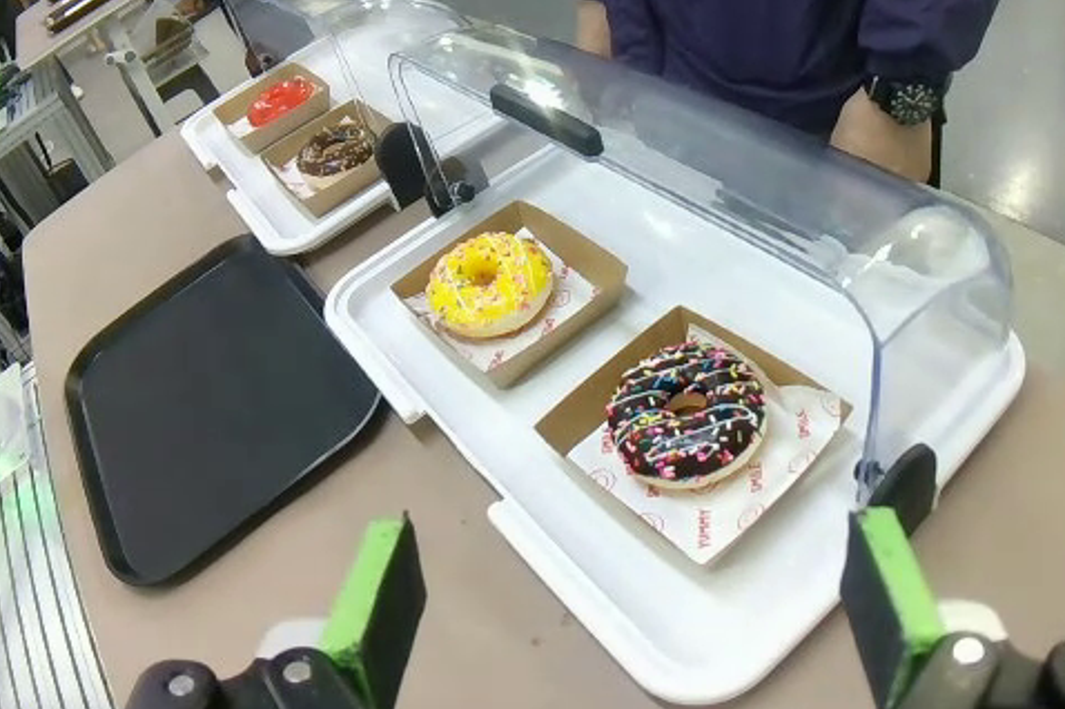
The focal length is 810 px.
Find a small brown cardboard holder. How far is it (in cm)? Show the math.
Location: (513, 355)
Edges: (442, 343), (580, 234)
Size in the image = sqrt((580 - 442)^2 + (343 - 234)^2) = 176 px
Physical size: about 12.8 cm
Distance = focal length * physical size / size in the image = 810 * 12.8 / 176 = 58.9 cm
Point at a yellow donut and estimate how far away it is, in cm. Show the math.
Location: (489, 288)
Edges: (428, 300), (551, 269)
Size in the image = sqrt((551 - 428)^2 + (300 - 269)^2) = 127 px
Physical size: about 9.0 cm
Distance = focal length * physical size / size in the image = 810 * 9.0 / 127 = 57.4 cm
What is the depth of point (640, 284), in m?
0.584
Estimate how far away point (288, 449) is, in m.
0.554
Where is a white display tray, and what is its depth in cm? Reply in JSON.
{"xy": [696, 634], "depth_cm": 39.1}
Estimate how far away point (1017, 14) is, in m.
2.159
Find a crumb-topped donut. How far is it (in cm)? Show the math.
Location: (685, 411)
Edges: (618, 451), (759, 380)
Size in the image = sqrt((759 - 618)^2 + (451 - 380)^2) = 158 px
Physical size: about 9.1 cm
Distance = focal length * physical size / size in the image = 810 * 9.1 / 158 = 46.7 cm
